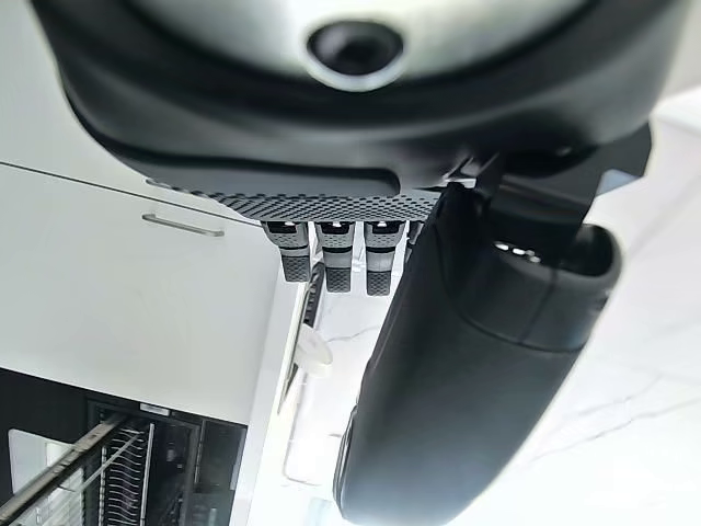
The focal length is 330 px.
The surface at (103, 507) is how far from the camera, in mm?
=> 801 millimeters, roughly.
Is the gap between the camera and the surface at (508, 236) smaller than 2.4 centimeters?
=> No
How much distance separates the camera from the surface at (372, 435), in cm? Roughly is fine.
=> The camera is 8 centimeters from the surface at (372, 435).
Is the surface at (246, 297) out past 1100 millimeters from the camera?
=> No
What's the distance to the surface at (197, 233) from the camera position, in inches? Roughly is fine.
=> 24 inches.
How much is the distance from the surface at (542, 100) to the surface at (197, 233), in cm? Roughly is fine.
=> I'd say 64 centimeters.
